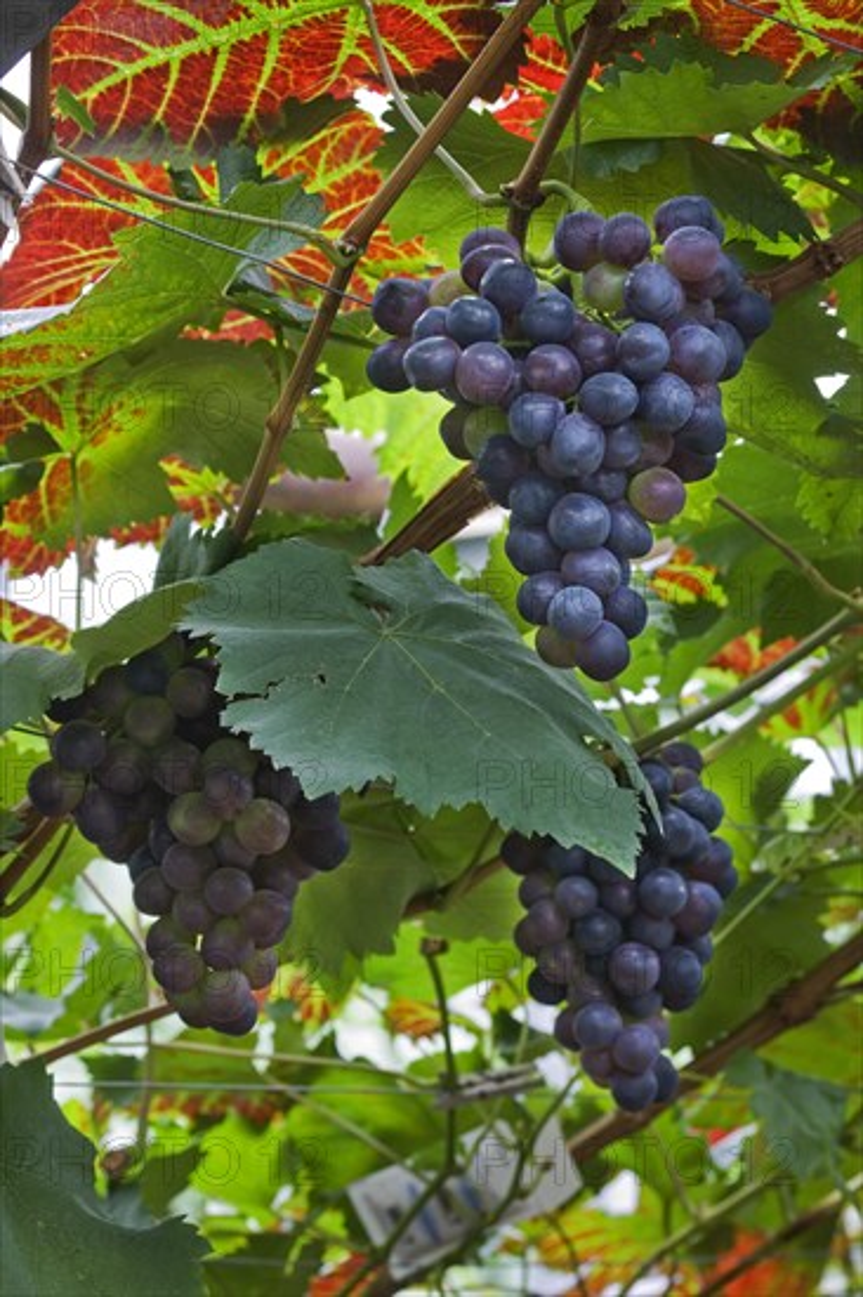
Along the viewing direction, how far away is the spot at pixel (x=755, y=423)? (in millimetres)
~1144 mm

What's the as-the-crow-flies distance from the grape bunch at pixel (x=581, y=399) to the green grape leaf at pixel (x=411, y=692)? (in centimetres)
~11.4 cm

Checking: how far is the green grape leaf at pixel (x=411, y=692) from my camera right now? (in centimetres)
~95.2 cm

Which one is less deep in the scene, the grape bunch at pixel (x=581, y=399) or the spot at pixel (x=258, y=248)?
the grape bunch at pixel (x=581, y=399)

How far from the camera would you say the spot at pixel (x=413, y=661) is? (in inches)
~38.1 in

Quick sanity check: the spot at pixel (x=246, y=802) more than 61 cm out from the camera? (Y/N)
Y

